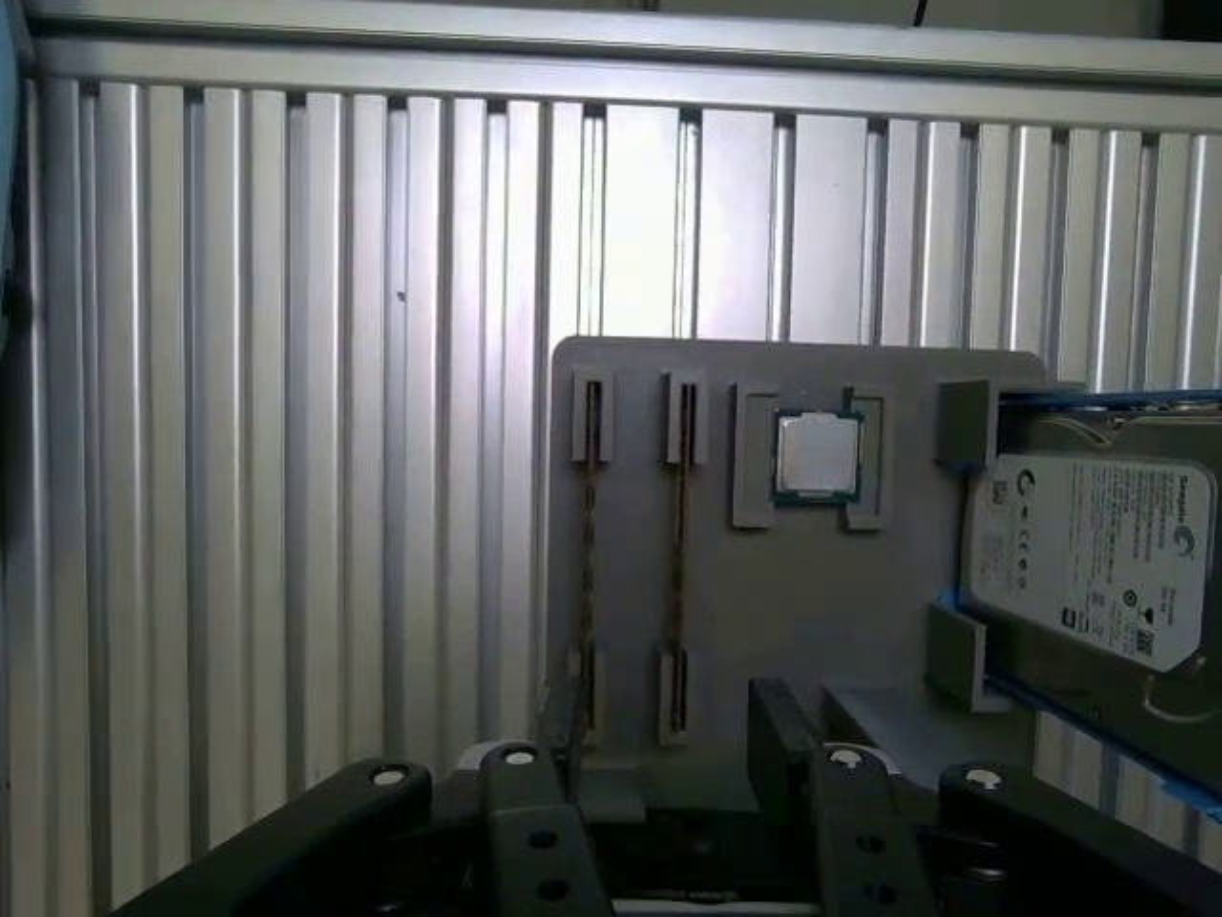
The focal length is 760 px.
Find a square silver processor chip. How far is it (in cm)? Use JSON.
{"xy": [816, 440], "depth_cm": 29.8}
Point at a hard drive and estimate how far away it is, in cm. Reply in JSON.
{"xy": [1089, 574], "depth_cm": 23.9}
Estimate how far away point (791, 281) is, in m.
0.312
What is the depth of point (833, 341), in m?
0.314
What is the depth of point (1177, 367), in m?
0.324
